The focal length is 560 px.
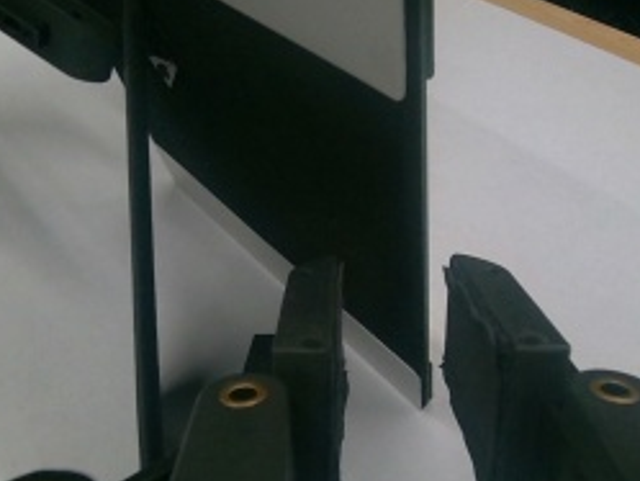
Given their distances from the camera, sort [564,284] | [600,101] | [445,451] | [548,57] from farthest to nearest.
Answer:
[548,57] → [600,101] → [564,284] → [445,451]

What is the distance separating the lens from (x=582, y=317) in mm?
215

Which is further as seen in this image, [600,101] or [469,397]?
[600,101]

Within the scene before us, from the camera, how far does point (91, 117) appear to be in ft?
1.00

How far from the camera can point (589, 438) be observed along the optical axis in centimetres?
6.1

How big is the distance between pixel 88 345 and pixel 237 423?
15.7 centimetres

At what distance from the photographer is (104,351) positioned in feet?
0.65

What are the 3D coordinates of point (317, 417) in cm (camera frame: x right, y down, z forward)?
(0.0, 2.3, 7.2)

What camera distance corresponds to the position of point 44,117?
0.30m

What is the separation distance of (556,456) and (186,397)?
0.14 m

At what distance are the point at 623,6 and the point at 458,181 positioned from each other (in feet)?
5.31

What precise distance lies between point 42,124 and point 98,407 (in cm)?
17.7

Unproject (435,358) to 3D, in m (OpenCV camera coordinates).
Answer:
(0.042, 0.043, 0.201)

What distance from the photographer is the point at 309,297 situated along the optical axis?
88 mm

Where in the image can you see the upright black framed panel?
(294, 122)

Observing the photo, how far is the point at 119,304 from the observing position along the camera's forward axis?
21.5 cm

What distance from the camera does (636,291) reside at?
226 millimetres

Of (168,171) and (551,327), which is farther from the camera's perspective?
(168,171)
